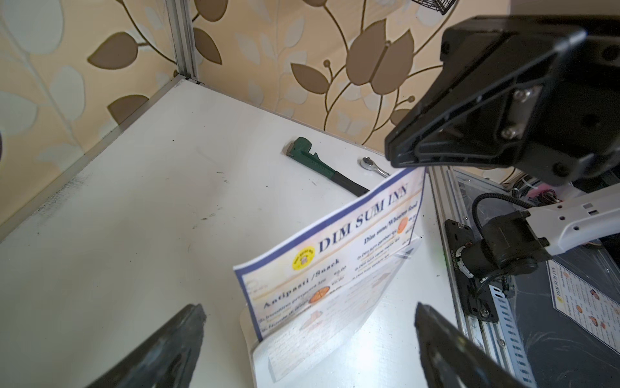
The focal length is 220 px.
What side-to-side motion aligns the claw with the navy-bordered Dim Sum Inn menu near [335, 256], in cm?
1.7 cm right
The green wrench near [315, 162] sits on which side of the fingers, left or right?
Right
